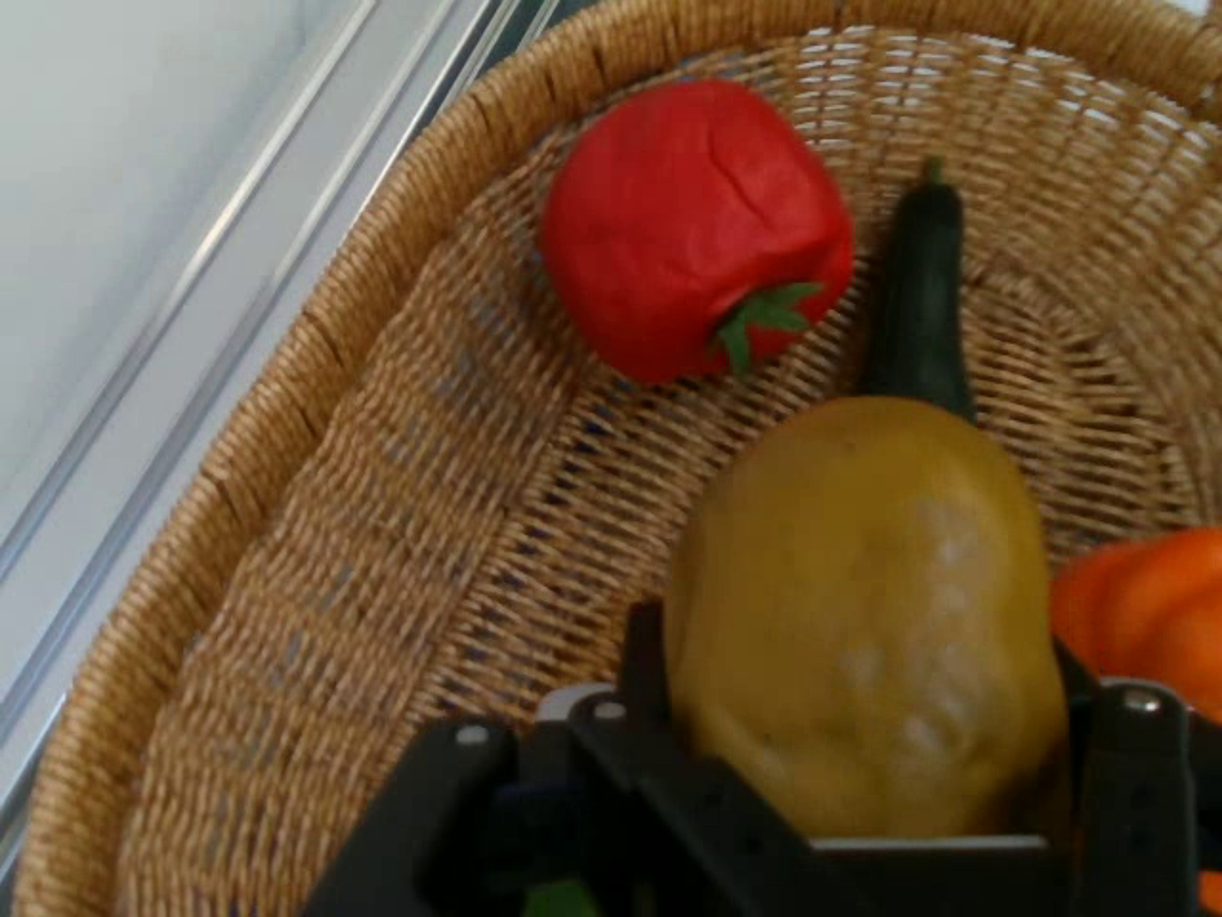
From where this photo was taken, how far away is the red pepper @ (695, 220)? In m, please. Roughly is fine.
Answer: 0.27 metres
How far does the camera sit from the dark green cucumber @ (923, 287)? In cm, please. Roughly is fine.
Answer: 31 centimetres
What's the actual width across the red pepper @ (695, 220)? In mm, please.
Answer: 71 millimetres
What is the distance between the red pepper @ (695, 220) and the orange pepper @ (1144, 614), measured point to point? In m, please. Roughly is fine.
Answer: 0.13 metres
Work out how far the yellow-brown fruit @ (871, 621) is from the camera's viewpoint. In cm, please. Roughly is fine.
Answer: 14 centimetres
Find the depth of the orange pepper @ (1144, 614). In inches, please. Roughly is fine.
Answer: 9 inches
